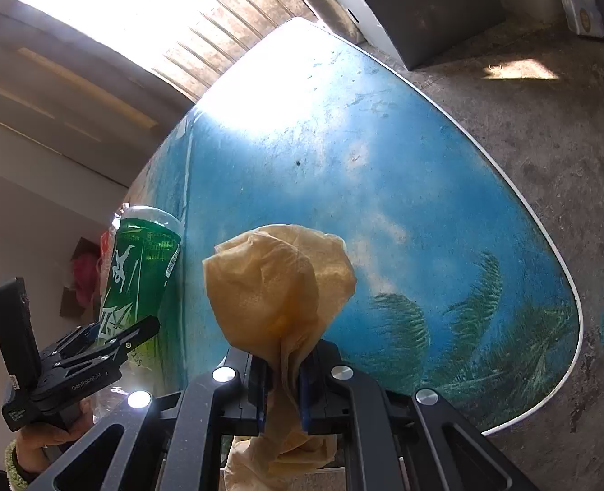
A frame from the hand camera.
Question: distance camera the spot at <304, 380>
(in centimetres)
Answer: around 7.8 cm

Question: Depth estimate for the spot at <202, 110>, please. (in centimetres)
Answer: around 42.5 cm

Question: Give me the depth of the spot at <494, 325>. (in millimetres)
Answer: around 95 mm

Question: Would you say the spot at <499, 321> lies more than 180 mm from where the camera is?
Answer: no

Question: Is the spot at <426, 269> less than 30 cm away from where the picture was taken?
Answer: yes

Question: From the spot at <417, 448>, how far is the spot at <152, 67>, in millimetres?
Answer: around 2568 mm

